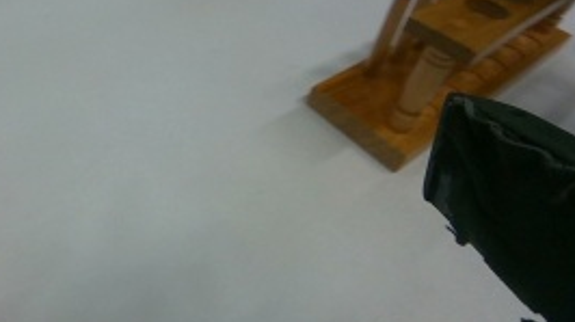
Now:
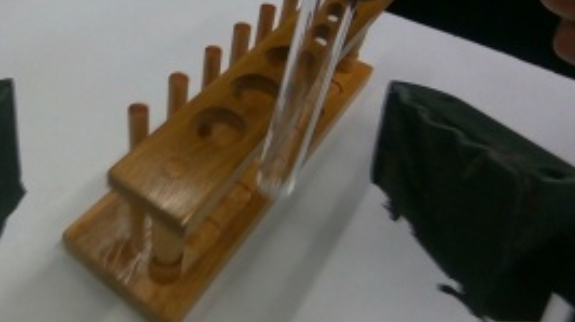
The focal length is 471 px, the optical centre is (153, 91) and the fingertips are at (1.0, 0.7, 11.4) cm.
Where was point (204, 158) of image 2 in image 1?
[481, 22]
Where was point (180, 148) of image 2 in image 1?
[460, 14]
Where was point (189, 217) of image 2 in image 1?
[479, 48]
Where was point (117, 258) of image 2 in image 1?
[358, 110]
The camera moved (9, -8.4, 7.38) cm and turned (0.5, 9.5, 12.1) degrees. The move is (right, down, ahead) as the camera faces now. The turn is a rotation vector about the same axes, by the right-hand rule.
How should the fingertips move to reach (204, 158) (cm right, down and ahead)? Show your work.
Match in image 1: (481, 22)
Lens distortion: small
With the camera's turn undone = (481, 22) rotated by (-0.5, -9.5, -12.1) degrees = (358, -21)
Shift in y = -21 - 158 = -179 px
Pixels from centre = -21 - 91 = -112 px
Depth = (focal length × move down - pixels from centre × move ahead) / shift = (471 × (-8.4) - (-112) × 7.38) / (-179) = (-3956.4 - (-826.56)) / (-179) = -3129.84 / (-179) = 17.5 cm
Right of the camera = (x - centre x) × depth / focal length = (204 - 153) × 17.5 / 471 = 1.9 cm
Down from the camera = (y - centre y) × depth / focal length = (158 - 91) × 17.5 / 471 = 2.5 cm
From the fingertips = (right, down, depth) - fingertips = (1.9, 2.5, 17.5) - (1.0, 0.7, 11.4) = (0.9, 1.8, 6.1) cm
Would closing now pinch that exact spot? no
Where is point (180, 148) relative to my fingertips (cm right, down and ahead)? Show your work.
Match in image 1: (460, 14)
Lens distortion: small
With the camera's turn undone = (460, 14) rotated by (-0.5, -9.5, -12.1) degrees = (339, -25)
Shift in y = -25 - 148 = -173 px
Pixels from centre = -25 - 91 = -116 px
Depth = (focal length × move down - pixels from centre × move ahead) / shift = (471 × (-8.4) - (-116) × 7.38) / (-173) = (-3956.4 - (-856.08)) / (-173) = -3100.32 / (-173) = 17.9 cm
Right of the camera = (x - centre x) × depth / focal length = (180 - 153) × 17.9 / 471 = 1.0 cm
Down from the camera = (y - centre y) × depth / focal length = (148 - 91) × 17.9 / 471 = 2.2 cm
From the fingertips = (right, down, depth) - fingertips = (1.0, 2.2, 17.9) - (1.0, 0.7, 11.4) = (0.0, 1.5, 6.5) cm
Would closing now pinch that exact spot? no
